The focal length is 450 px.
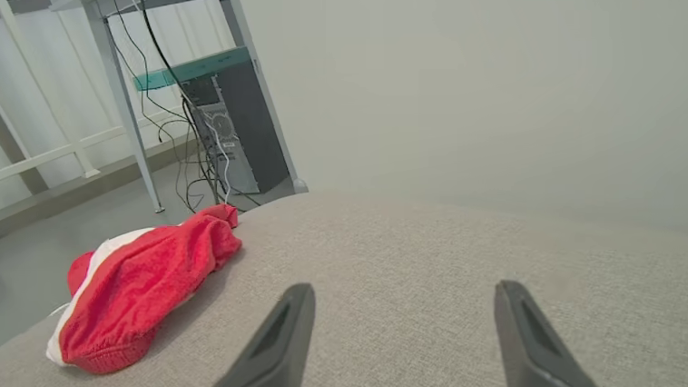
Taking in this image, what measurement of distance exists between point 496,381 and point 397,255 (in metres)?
0.162

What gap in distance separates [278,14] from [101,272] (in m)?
0.647

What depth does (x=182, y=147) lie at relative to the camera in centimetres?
271.1

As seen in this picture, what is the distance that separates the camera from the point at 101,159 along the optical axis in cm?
240.8

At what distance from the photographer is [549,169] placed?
625mm

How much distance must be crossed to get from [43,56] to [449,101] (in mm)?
2125

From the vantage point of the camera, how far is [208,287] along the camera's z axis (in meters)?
0.391

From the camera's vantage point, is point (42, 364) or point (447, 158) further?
point (447, 158)

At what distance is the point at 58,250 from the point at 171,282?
1733 millimetres

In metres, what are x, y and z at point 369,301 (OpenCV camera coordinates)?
(0.017, 0.074, 0.303)

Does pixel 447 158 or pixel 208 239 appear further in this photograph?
pixel 447 158

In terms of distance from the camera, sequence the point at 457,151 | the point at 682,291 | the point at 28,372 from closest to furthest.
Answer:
1. the point at 682,291
2. the point at 28,372
3. the point at 457,151

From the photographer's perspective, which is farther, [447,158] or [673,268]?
[447,158]

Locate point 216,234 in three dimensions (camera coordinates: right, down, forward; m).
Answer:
(-0.113, 0.038, 0.414)

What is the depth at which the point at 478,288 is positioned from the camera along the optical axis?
0.934ft

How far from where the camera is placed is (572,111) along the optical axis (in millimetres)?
575

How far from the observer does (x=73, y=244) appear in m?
1.811

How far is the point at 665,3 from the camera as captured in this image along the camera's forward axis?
465mm

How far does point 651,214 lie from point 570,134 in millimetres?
151

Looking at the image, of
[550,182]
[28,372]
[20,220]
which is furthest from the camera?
[20,220]

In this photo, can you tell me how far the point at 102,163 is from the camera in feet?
7.933

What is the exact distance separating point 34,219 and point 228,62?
3.980 feet

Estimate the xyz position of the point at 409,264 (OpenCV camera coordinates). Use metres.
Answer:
(0.050, 0.055, 0.338)
